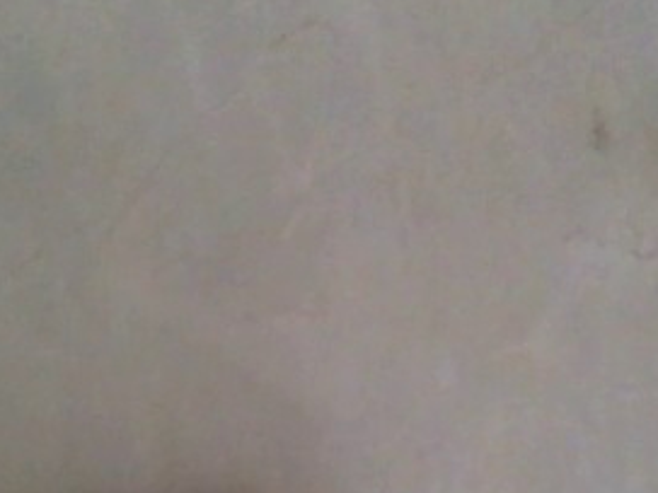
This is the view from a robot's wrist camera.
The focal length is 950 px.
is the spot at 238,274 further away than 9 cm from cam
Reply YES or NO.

YES

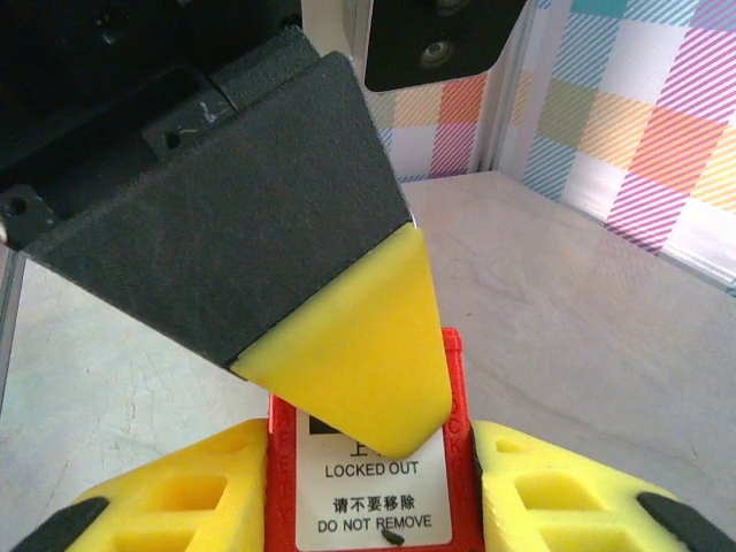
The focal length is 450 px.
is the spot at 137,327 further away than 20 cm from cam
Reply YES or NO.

YES

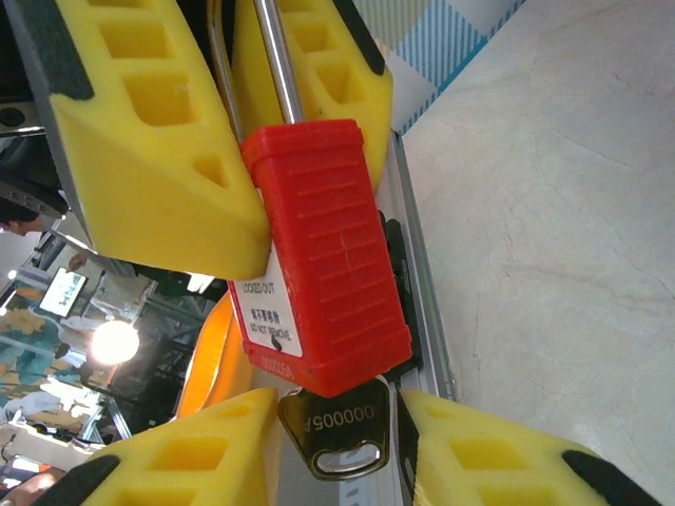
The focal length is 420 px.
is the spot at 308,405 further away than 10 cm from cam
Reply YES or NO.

NO

